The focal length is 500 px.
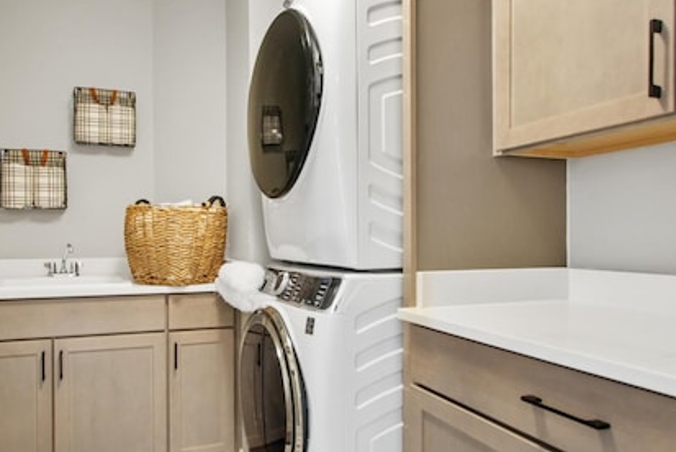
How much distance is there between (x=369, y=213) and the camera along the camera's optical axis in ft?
4.67

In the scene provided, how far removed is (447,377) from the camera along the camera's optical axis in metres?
1.25

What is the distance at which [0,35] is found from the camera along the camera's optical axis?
247cm

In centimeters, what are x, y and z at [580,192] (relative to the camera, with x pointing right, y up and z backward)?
(72, 10, -162)

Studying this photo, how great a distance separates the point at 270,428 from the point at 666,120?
1328 millimetres

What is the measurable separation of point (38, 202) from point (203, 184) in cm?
86

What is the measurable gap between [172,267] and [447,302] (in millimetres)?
1250

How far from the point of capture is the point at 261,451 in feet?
5.48

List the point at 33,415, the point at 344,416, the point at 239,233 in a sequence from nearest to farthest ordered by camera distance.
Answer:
the point at 344,416
the point at 33,415
the point at 239,233

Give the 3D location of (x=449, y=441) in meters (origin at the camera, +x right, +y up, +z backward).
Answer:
(0.26, -0.51, -1.24)

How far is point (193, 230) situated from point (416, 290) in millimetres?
1157

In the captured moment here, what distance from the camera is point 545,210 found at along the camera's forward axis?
1615 mm

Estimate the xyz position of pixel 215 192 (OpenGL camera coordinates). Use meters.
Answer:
(-0.67, 0.18, -2.67)

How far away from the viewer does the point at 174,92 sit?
2.73 meters

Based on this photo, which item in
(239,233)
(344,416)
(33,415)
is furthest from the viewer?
(239,233)

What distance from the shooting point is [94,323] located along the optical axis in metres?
2.02

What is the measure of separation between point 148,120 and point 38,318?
129 cm

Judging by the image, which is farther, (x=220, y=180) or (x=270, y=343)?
(x=220, y=180)

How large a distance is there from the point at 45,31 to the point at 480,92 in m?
2.35

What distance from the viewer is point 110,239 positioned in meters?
2.67

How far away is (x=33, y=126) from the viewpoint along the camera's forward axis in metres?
2.54

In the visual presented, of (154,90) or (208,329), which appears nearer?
(208,329)

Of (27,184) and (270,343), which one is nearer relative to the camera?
(270,343)
